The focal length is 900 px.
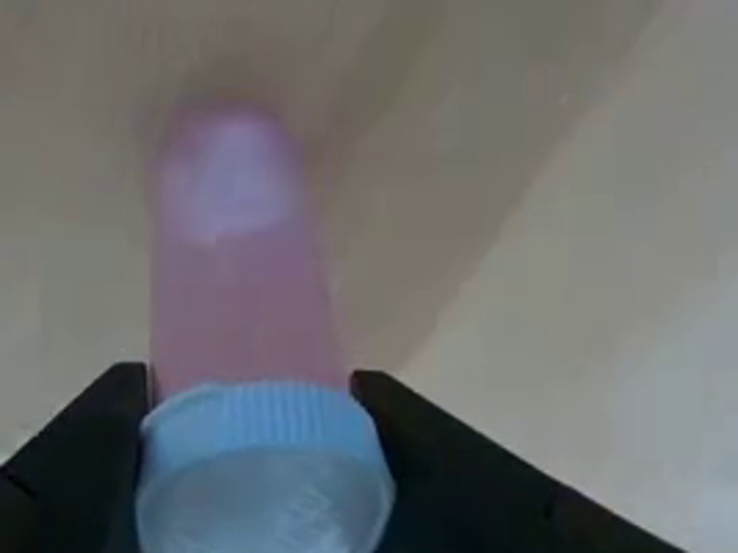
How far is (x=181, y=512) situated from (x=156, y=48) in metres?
0.07

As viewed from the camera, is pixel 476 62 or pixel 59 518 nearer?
pixel 59 518

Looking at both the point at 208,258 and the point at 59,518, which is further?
the point at 208,258

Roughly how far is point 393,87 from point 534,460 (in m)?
0.10

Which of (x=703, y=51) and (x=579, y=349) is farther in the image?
(x=579, y=349)

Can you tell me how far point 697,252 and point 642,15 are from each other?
0.06 meters

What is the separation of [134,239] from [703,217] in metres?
0.12

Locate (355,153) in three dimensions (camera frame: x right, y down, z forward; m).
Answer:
(-0.004, -0.025, 0.187)

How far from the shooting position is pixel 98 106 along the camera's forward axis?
0.13 metres

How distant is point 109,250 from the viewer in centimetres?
14.1

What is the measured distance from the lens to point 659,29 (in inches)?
7.11

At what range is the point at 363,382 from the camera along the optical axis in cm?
9.9

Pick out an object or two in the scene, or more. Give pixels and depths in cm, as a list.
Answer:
- pink bottle (239, 349): 9.5 cm

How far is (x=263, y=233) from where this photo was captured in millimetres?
115

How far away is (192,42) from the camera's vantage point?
12.6 centimetres

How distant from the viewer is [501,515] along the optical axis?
2.79 inches

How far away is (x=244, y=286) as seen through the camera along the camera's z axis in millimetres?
105

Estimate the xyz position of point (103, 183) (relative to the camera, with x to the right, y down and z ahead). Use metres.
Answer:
(-0.042, -0.015, 0.135)
